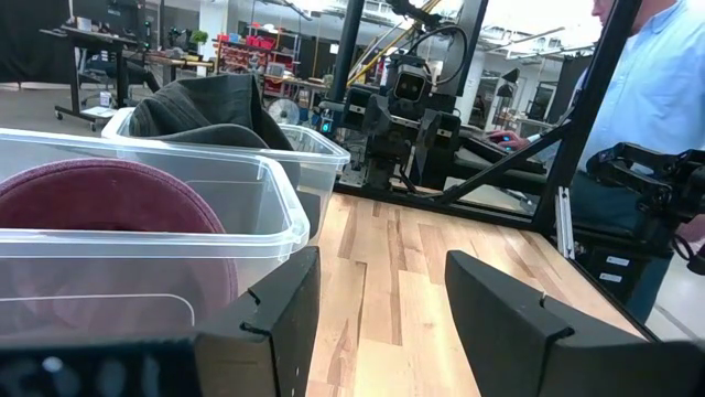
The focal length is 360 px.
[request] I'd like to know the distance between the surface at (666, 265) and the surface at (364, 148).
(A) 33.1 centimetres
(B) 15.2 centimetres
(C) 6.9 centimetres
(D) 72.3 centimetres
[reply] D
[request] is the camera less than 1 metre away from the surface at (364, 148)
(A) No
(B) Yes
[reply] B
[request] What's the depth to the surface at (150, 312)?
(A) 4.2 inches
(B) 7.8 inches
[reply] B
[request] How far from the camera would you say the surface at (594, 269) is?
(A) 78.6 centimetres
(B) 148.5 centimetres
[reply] A
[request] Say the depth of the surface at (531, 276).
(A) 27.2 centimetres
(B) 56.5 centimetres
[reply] B
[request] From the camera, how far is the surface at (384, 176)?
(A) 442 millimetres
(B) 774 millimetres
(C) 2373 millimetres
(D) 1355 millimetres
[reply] B
